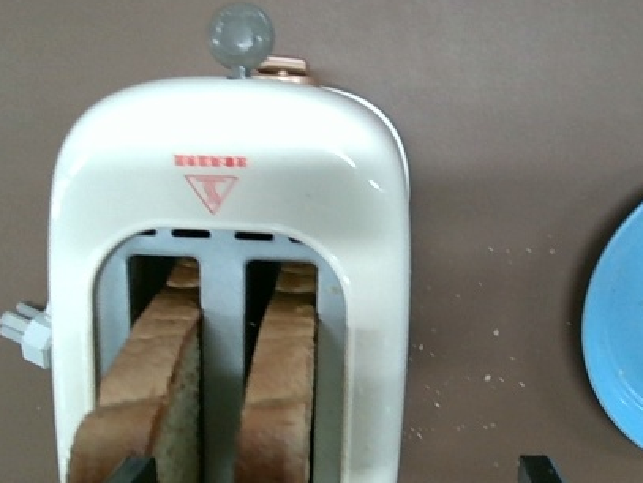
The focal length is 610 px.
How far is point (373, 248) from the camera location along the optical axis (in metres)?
0.210

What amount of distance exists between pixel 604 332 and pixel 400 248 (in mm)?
203

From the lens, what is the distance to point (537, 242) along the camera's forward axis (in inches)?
14.11

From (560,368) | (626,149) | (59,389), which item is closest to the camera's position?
(59,389)

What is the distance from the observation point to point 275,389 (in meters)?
0.176

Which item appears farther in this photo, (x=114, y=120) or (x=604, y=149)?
(x=604, y=149)

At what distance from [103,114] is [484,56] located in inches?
8.68

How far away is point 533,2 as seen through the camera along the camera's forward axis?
1.090 ft

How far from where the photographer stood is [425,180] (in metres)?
0.358

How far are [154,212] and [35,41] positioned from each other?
0.216 meters

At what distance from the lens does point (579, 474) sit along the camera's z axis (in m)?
0.386

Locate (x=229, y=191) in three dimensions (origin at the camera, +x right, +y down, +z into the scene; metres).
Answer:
(-0.030, -0.016, 0.205)

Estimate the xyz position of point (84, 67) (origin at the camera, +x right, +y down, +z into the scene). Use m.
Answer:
(-0.136, -0.101, 0.364)

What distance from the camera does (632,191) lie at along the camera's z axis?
1.138 ft

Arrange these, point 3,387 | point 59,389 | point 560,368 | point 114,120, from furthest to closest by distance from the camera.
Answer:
point 3,387 > point 560,368 > point 59,389 > point 114,120

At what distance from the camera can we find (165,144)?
8.00 inches

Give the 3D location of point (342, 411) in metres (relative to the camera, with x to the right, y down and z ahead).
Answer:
(0.008, 0.061, 0.220)

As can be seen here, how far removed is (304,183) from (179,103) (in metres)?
0.048

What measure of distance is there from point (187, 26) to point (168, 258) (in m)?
0.170

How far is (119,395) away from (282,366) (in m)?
0.046

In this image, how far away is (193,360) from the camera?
21.5 centimetres

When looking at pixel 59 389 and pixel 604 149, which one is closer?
pixel 59 389

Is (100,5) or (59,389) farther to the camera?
(100,5)
